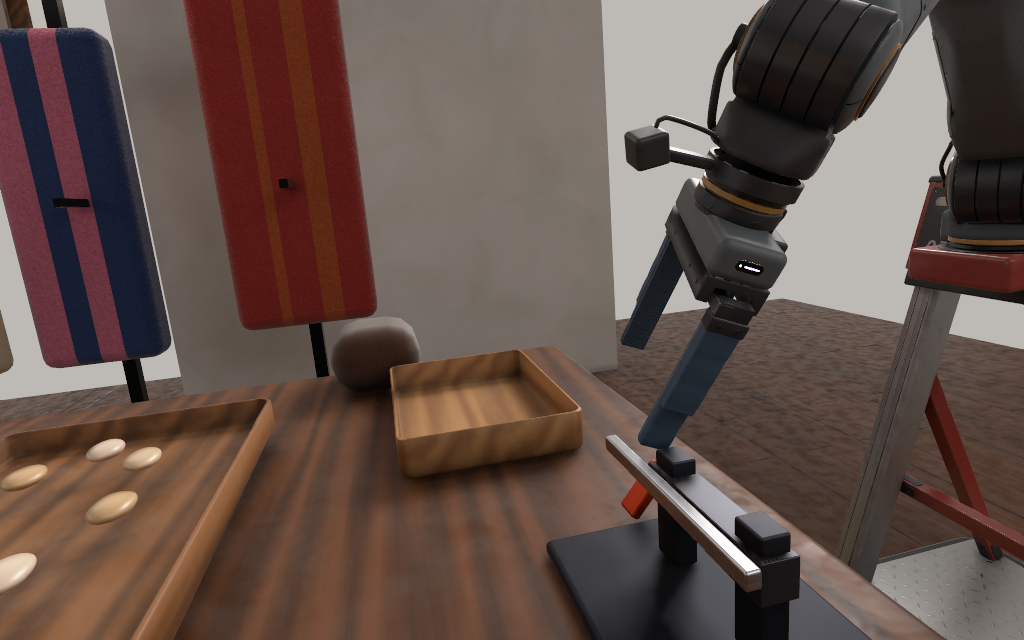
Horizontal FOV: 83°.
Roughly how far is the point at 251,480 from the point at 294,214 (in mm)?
1747

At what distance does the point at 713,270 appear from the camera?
0.386 m

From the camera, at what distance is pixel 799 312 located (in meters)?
4.718

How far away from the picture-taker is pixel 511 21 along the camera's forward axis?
10.163 ft

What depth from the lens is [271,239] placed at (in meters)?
2.232

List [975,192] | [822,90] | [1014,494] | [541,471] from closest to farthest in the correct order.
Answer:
[822,90] < [541,471] < [975,192] < [1014,494]

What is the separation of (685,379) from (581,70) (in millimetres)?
3171

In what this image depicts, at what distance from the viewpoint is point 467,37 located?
306.2 cm

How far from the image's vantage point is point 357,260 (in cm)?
231.9

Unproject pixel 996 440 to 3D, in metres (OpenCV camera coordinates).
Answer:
(1.916, 0.476, 2.285)

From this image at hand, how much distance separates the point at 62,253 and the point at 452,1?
2152 millimetres

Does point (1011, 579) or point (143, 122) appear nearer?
point (1011, 579)

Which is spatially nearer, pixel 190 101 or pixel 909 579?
pixel 909 579

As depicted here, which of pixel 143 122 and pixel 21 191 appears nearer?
pixel 21 191

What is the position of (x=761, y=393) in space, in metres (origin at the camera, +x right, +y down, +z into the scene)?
(1.293, 0.381, 2.994)

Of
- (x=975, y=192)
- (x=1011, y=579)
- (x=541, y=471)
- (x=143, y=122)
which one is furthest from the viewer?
(x=143, y=122)

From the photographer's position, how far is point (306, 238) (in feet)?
7.416

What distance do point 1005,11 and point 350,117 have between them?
2041 mm

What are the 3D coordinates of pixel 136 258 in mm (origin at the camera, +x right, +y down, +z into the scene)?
(-1522, -249, 2342)

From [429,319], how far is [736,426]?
1.701 m

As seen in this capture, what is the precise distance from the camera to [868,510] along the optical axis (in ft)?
3.812

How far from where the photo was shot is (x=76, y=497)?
0.611 meters

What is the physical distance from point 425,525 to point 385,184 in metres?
2.774
